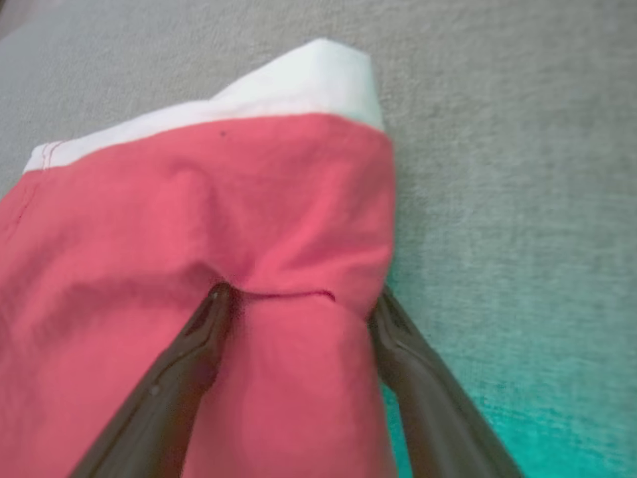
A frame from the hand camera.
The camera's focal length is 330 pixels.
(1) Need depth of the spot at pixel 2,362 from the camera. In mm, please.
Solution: Estimated at 102 millimeters.
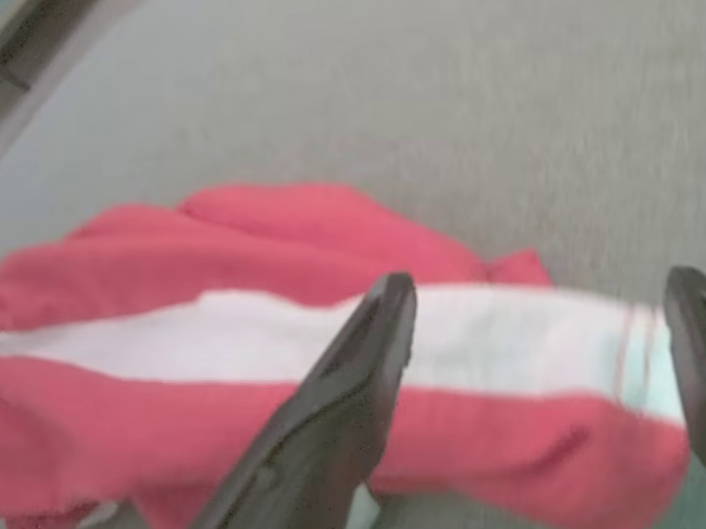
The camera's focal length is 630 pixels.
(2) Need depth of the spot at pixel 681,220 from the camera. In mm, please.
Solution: Estimated at 167 millimeters.
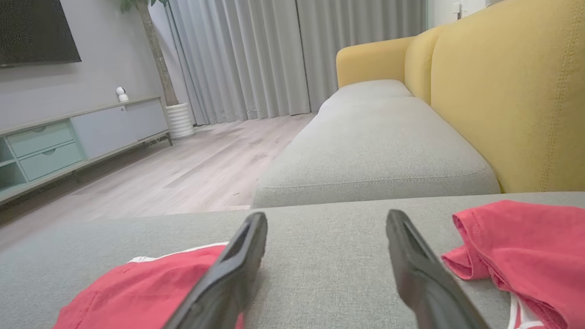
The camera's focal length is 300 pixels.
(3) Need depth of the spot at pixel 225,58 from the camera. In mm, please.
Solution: Estimated at 4064 millimeters.
